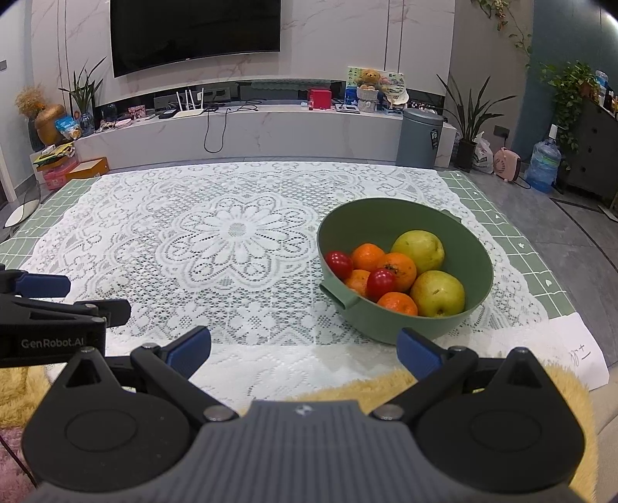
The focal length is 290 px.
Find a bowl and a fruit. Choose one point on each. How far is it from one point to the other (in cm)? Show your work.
Bowl: at (479, 248), depth ~ 29.5 cm
Fruit: at (402, 275), depth ~ 29.8 cm
Gap across the image ~ 10.5 cm
Depth gap = 29.8 - 29.5 = 0.3 cm
Straight-line distance = sqrt(gap across the image**2 + depth gap**2) = sqrt(10.5**2 + 0.3**2) = 10.5 cm
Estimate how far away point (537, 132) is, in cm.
175.3
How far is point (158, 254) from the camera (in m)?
0.395
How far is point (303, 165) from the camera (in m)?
0.647
